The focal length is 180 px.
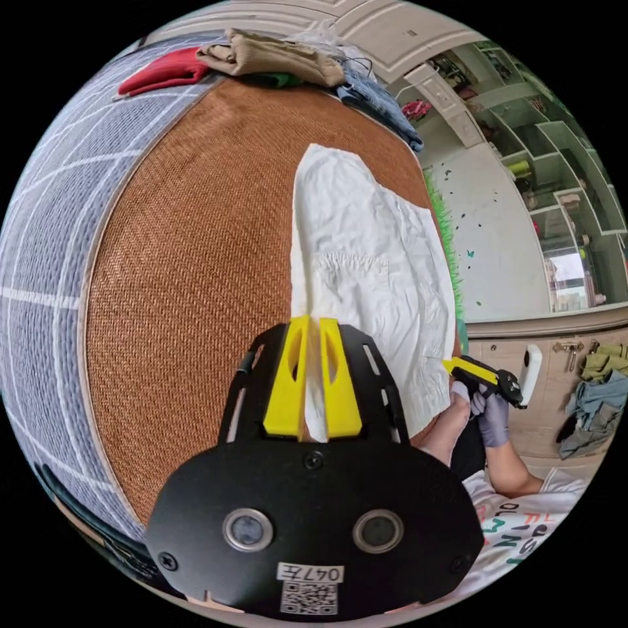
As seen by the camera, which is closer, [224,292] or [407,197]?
[224,292]

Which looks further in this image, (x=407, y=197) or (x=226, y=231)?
(x=407, y=197)

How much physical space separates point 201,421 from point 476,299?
2194 mm

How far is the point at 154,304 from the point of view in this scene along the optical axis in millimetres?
180

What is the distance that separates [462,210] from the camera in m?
1.429

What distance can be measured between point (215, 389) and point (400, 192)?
2.393ft

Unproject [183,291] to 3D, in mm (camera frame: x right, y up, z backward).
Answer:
(-172, 37, -201)

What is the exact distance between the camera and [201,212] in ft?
0.704

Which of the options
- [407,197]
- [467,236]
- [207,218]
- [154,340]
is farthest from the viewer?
[467,236]

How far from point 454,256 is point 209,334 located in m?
2.279

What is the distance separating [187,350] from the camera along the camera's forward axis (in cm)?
20.0

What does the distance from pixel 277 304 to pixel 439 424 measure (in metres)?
0.598

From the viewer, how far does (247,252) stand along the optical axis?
248mm

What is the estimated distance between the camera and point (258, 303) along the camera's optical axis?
25.1cm

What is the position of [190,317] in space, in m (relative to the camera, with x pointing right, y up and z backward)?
(-0.162, 0.003, -0.205)

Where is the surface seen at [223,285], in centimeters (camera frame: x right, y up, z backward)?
(-12.6, 4.7, -22.9)

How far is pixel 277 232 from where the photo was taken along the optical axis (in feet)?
0.902

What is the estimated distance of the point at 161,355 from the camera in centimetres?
18.1

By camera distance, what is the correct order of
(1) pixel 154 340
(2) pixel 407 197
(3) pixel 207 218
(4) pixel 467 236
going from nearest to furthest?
(1) pixel 154 340 < (3) pixel 207 218 < (2) pixel 407 197 < (4) pixel 467 236

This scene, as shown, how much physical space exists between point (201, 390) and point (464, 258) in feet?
7.513

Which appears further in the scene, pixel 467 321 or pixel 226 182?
pixel 467 321

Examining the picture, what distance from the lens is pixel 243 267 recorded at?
0.245 metres

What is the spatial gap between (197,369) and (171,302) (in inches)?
3.64
